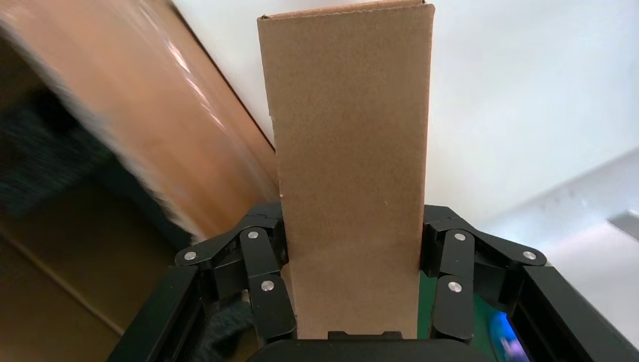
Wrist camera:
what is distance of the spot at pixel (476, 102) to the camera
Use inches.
14.9 inches or so.
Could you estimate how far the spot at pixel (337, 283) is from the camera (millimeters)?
Somewhere near 144 millimeters.
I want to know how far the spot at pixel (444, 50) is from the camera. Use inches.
About 13.9 inches from the camera.
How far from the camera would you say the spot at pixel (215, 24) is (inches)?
It's roughly 13.2 inches from the lens.
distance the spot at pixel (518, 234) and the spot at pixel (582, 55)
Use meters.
Roughly 0.241 meters in a straight line.
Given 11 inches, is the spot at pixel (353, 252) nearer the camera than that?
yes
